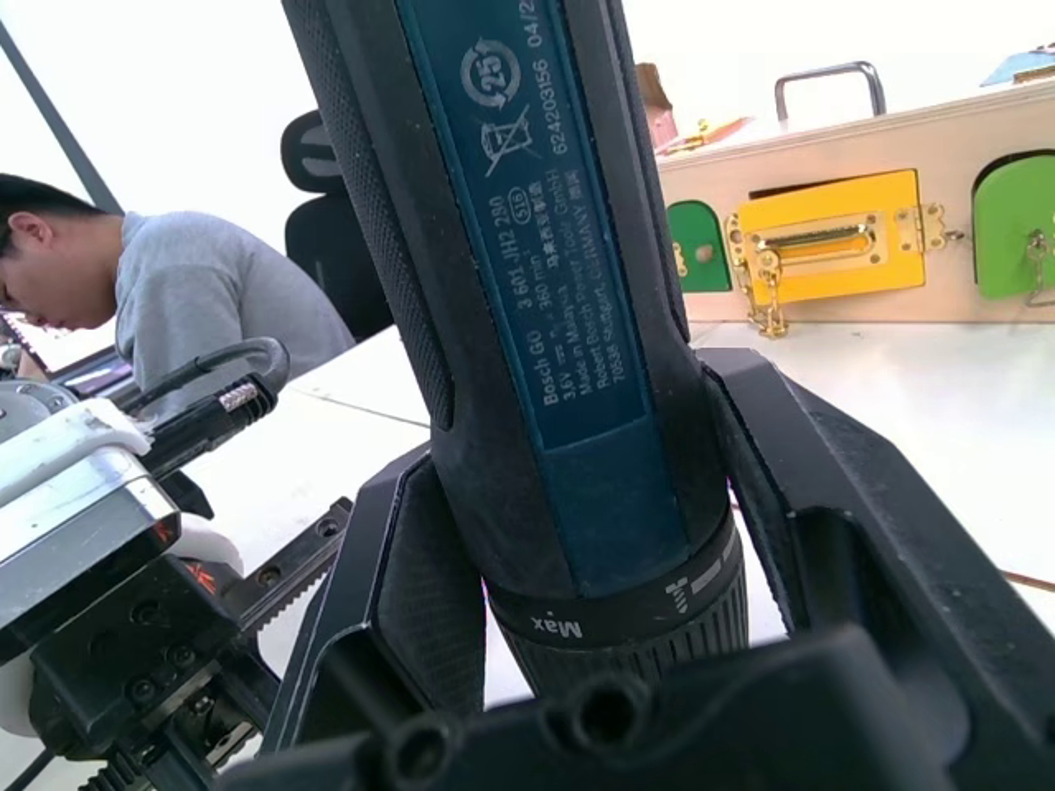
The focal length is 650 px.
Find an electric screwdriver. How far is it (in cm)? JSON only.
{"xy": [488, 139], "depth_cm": 6.0}
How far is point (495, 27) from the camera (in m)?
0.058
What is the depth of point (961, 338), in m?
0.351
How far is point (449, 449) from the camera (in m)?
0.074
